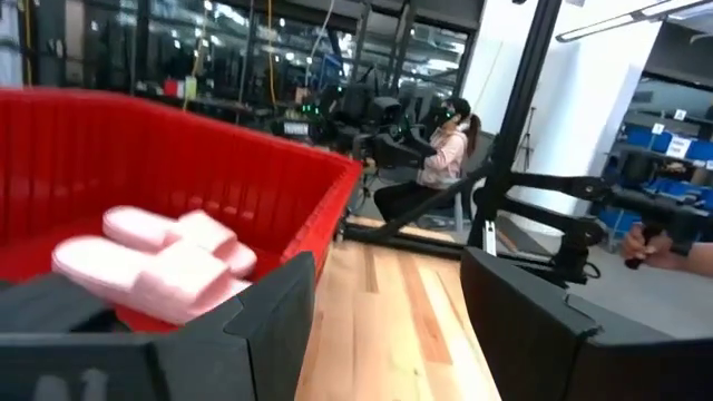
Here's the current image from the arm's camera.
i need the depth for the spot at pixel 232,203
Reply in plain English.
Its depth is about 0.65 meters.

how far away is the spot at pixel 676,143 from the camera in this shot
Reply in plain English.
It's about 4.89 meters away.

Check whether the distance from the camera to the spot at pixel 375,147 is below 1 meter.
Yes.

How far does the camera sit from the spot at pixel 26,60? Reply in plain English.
I'd say 4.02 meters.

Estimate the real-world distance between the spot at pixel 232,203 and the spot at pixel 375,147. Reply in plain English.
~0.28 meters

